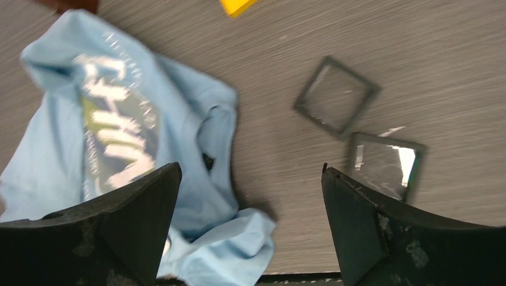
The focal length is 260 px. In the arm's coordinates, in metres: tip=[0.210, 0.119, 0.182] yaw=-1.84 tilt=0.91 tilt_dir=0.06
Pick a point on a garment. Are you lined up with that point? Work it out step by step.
Garment: at (134, 114)
Spot straight below the gripper: (306, 153)
Gap right in the image ~ -0.246 m
Gap up in the image ~ 0.049 m
Image right, in the arm's axes = (cos(yaw), sin(yaw)) = (cos(-1.84), sin(-1.84)) = (-0.266, -0.964)
Image up, in the arm's axes = (-sin(yaw), cos(yaw)) = (0.964, -0.266)
Move = gap right * image right + gap up * image up = -0.246 * (-0.266, -0.964) + 0.049 * (0.964, -0.266) = (0.113, 0.224) m
Target = tip + move = (0.210, 0.119) + (0.113, 0.224) = (0.323, 0.343) m
Distance to move = sqrt(0.113**2 + 0.224**2) = 0.251 m
Lined up (within 0.02 m)? 0.251 >= 0.02, so no
